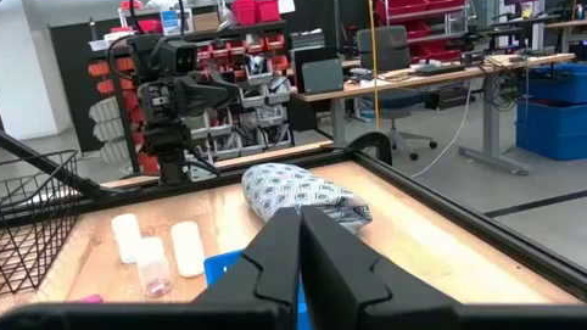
Distance from camera to the spot at [548, 166]: does it exceed 7 meters? Return a boolean.
Answer: False
Compare the depth of the spot at [261, 140] and the spot at [63, 261]. Which is farther?
Answer: The spot at [261, 140].
In this image, is the spot at [111, 296] over 1 meter away from the camera? Return a boolean.
Answer: False
What's the range from the camera to the spot at [193, 207]?
Answer: About 0.686 meters.
Between the spot at [193, 207] and the spot at [261, 140], what's the distance?
Answer: About 1.726 meters.
How far does the spot at [169, 82] lie from the point of view of this shot?
Answer: About 0.566 meters.
Depth to the spot at [84, 270], please.
Answer: About 0.512 meters.
